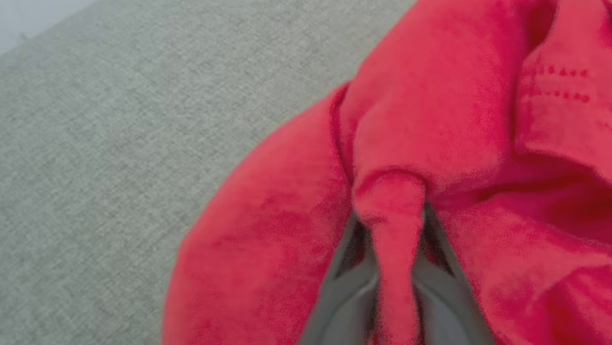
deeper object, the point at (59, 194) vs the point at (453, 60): The point at (59, 194).
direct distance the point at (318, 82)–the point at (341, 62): 1.5 cm.
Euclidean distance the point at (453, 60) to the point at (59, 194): 14.6 cm.
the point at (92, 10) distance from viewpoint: 25.4 cm.
